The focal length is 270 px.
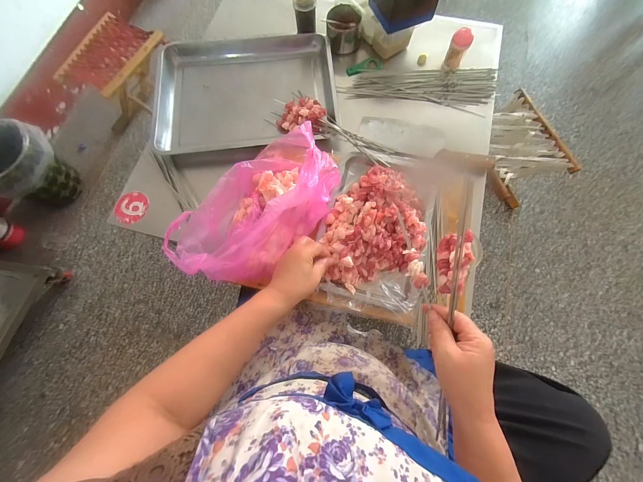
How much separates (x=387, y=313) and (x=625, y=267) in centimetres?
110.3

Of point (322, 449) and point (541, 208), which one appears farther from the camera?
point (541, 208)

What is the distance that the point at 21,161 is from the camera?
89.1cm

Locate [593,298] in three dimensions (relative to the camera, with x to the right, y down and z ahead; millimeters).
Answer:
(961, 204, 953)

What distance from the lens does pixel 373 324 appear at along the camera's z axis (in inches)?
37.18

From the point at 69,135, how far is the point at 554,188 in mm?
2072

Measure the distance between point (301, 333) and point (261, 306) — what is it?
5.04 inches

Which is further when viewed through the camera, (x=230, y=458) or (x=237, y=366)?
(x=237, y=366)

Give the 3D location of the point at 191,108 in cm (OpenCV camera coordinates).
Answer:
(-33.2, -33.8, 68.7)

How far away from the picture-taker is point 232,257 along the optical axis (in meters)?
0.440

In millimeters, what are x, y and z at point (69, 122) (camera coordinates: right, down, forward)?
(-1139, -533, 1217)

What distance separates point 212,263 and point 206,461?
0.300 metres

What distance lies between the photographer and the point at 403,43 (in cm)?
69.9

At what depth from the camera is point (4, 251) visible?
3.379ft

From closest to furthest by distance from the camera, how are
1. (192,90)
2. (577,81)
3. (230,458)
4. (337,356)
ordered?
(230,458), (337,356), (192,90), (577,81)

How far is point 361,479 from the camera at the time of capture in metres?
0.189

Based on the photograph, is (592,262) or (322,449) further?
(592,262)

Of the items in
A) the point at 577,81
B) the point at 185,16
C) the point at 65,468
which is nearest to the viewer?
the point at 65,468

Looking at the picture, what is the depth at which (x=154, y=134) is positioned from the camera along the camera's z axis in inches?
24.67

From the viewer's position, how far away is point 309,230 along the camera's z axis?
51.5 centimetres

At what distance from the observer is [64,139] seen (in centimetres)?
118.5

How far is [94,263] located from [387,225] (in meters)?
1.133

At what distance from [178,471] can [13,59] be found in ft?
5.508
